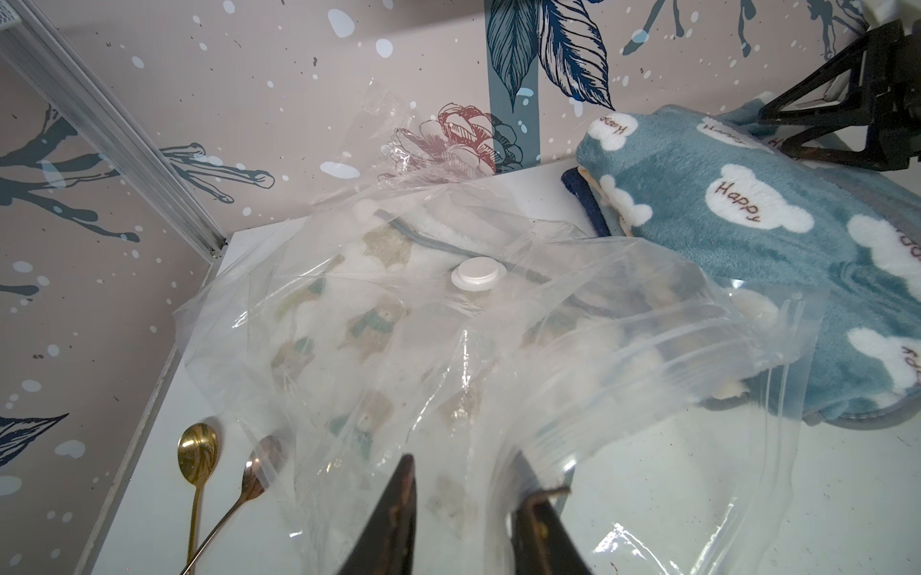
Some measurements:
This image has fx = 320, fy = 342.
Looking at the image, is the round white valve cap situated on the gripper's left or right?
right
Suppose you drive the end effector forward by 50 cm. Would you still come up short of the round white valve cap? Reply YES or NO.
NO
